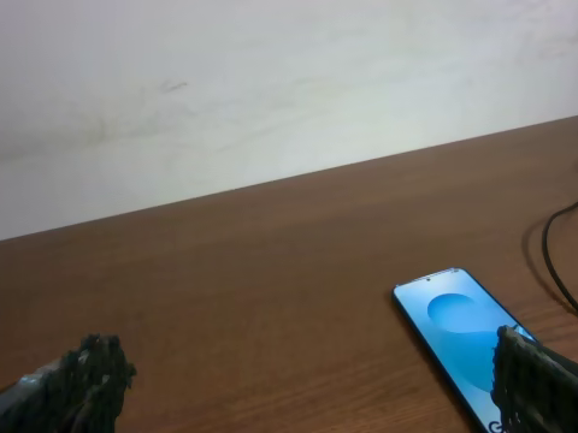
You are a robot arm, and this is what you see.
> Is the phone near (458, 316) to the gripper's left or to its right? Reply in plain English.
Right, judging by the image.
> How far in front of the tool tip does the phone sit along the gripper's axis, ignoring sideways offset? Report lengths in mm. Reply in plain English.
Roughly 181 millimeters.
